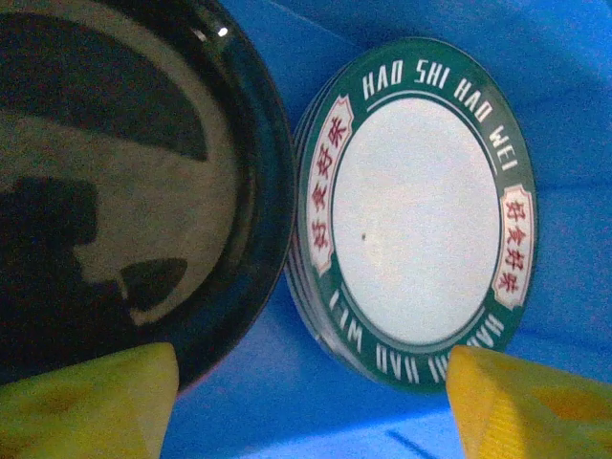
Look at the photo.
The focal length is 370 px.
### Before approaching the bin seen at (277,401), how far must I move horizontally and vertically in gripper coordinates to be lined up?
You'd move 1.6 centimeters left and 8.5 centimeters down.

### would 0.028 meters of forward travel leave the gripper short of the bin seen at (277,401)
Yes.

